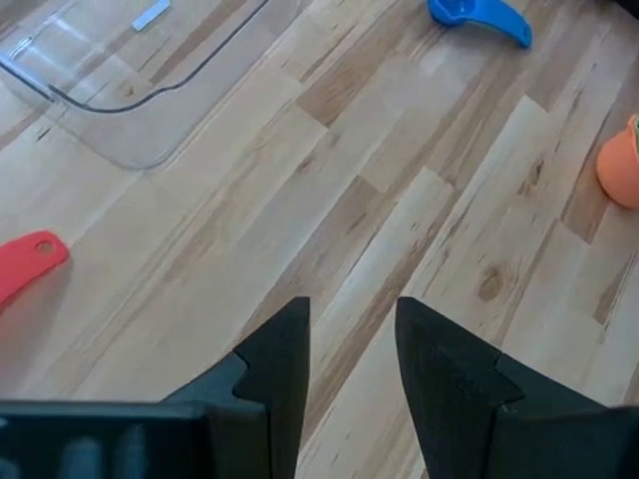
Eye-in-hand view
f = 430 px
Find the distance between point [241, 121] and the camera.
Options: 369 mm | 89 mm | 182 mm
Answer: 369 mm
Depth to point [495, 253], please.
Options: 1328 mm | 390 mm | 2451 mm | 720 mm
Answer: 390 mm
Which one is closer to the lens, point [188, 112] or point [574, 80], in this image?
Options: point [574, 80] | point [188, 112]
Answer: point [188, 112]
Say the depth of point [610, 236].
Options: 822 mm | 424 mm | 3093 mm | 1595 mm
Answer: 424 mm
